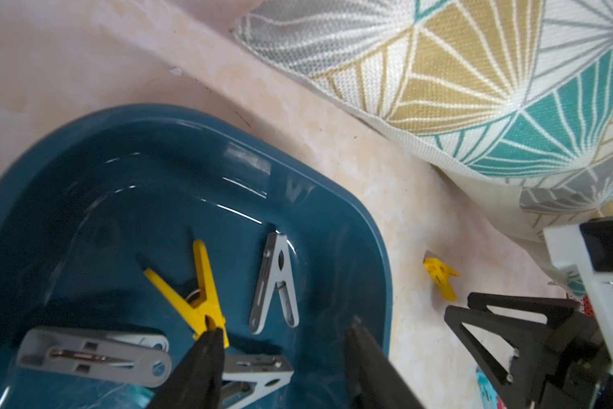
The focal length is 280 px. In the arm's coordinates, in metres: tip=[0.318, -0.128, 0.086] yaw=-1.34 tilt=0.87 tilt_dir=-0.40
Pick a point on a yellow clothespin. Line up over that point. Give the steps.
Yellow clothespin: pixel (201, 314)
Spot straight below the gripper: (216, 311)
Offset right in the picture ≈ -0.008 m
Offset up in the picture ≈ 0.000 m
Picture right, in the arm's axes = (cos(yaw), sin(yaw)) = (cos(-1.34), sin(-1.34)) = (0.229, -0.973)
Picture up, in the arm's axes = (-sin(yaw), cos(yaw)) = (0.973, 0.229)
Move = offset right * picture right + offset up * picture up = -0.008 * (0.229, -0.973) + 0.000 * (0.973, 0.229) = (-0.002, 0.008) m
New position = tip + move = (0.318, -0.128) + (-0.002, 0.008) = (0.316, -0.120) m
Length of the move = sqrt((-0.002)^2 + 0.008^2) = 0.008 m
Already lined up (within 0.02 m)? 0.008 < 0.02, so yes
